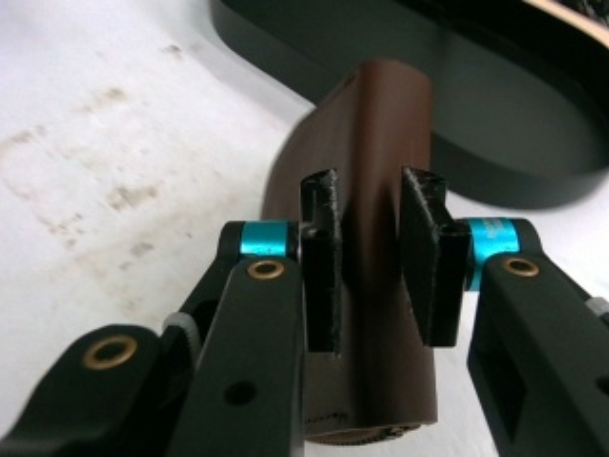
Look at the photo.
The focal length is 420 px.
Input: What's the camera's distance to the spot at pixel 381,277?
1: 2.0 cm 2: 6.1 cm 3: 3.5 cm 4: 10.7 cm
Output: 4
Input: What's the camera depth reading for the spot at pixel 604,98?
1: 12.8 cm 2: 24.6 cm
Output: 2
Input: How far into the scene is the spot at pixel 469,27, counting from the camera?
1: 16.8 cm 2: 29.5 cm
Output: 2
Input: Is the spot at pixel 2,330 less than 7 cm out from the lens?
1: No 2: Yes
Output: 1
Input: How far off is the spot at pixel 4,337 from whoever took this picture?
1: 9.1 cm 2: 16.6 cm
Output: 2
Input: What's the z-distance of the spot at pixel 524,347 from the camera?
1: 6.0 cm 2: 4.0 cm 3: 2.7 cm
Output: 1
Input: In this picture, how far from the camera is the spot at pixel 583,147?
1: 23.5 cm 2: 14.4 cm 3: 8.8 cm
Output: 1
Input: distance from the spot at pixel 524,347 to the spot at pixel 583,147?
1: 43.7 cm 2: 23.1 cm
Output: 2
